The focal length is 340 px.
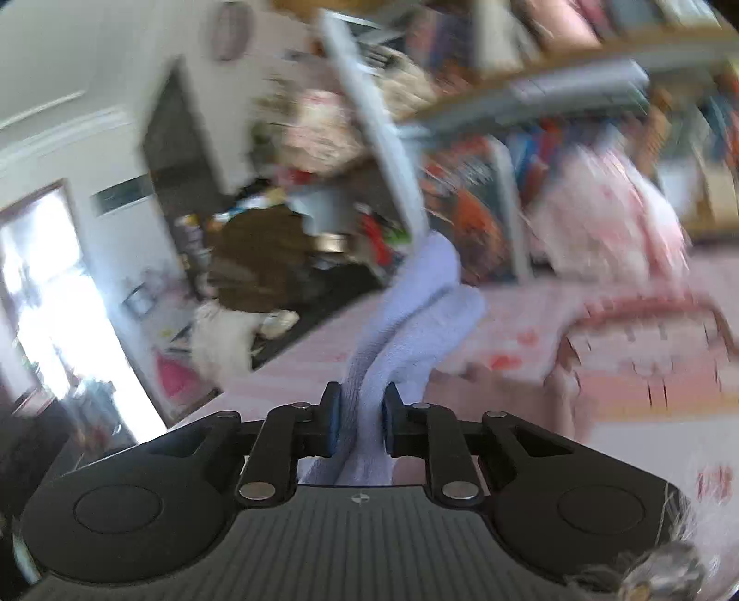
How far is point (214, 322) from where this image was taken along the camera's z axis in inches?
31.20

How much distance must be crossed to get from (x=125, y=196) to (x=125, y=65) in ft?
3.499

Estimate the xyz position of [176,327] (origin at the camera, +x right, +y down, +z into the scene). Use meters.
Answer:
(-1.392, 0.152, 2.400)

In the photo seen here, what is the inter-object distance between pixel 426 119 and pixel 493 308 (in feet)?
1.333

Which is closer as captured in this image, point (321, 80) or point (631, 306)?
point (631, 306)

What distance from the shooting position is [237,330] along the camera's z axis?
0.710 m

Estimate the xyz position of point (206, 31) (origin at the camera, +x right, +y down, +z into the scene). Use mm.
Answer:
(-724, -1329, 1134)

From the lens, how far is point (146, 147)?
2054mm

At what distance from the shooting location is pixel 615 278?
36.3cm

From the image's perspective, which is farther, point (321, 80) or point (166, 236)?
point (166, 236)

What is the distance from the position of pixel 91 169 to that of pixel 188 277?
4.074 ft

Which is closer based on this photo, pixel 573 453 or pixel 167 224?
pixel 573 453

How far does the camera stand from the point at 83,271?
77.92 inches

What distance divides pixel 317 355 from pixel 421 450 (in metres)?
0.476

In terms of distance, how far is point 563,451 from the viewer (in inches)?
2.53

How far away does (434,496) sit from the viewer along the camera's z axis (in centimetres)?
5.5

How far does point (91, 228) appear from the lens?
1971 mm
